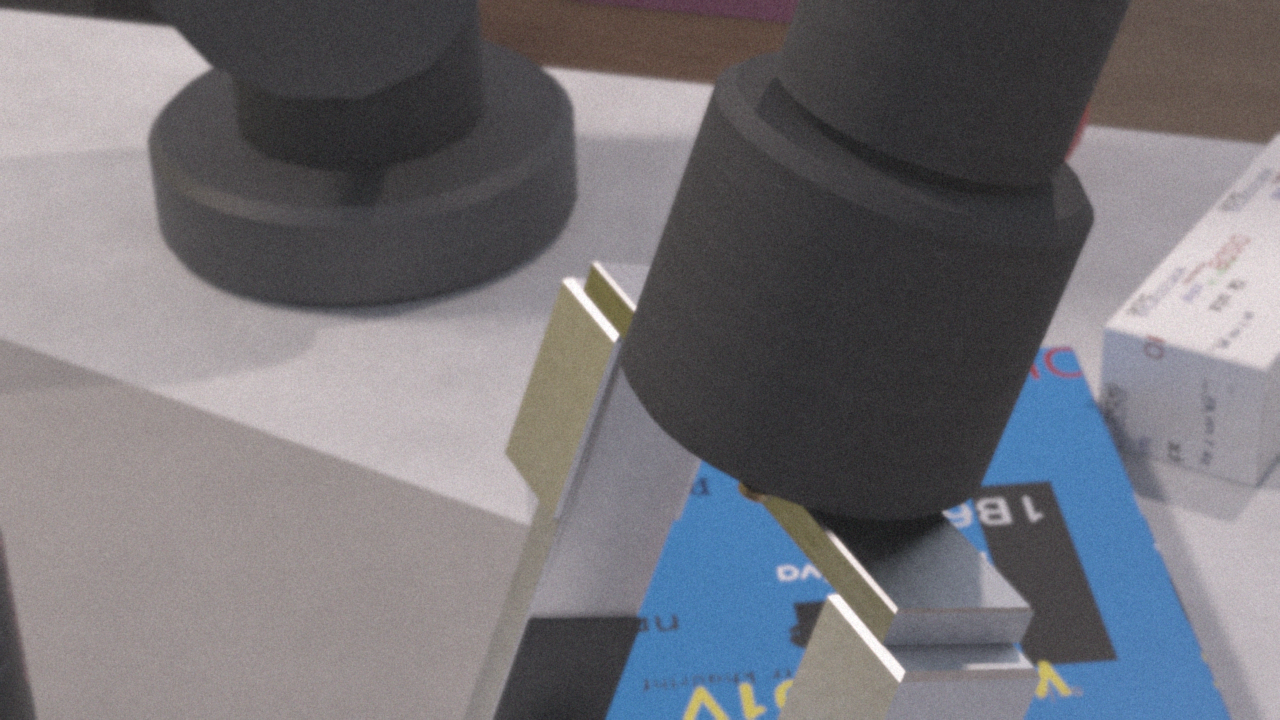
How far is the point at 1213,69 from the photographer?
2.808 metres

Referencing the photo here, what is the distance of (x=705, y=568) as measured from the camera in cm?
67.3

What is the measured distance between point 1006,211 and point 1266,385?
0.381 m

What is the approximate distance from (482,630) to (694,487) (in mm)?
70

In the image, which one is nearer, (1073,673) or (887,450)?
(887,450)

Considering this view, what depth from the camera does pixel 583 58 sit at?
287.5 centimetres

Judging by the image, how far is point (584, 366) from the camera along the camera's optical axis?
1.348ft

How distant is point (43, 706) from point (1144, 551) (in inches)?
10.93

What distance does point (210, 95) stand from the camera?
87.4cm

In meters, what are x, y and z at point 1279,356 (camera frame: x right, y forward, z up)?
(0.171, 0.713, 0.001)

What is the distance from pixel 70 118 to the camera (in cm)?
94.2

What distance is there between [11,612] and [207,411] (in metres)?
0.239

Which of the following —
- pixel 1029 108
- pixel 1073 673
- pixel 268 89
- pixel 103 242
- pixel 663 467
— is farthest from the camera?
pixel 103 242

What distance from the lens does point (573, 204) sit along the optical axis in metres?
0.864

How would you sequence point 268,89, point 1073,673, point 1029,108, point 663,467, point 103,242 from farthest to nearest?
point 103,242, point 268,89, point 1073,673, point 663,467, point 1029,108

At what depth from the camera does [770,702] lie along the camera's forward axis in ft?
2.056

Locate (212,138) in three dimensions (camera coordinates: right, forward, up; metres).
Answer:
(-0.136, 0.847, 0.070)

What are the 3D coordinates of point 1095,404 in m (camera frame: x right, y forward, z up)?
(0.126, 0.734, -0.012)

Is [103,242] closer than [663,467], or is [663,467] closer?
[663,467]

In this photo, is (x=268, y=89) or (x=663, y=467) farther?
(x=268, y=89)

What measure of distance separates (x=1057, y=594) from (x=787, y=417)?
1.056 ft

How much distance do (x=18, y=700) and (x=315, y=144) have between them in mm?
316

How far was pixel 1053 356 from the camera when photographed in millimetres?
755
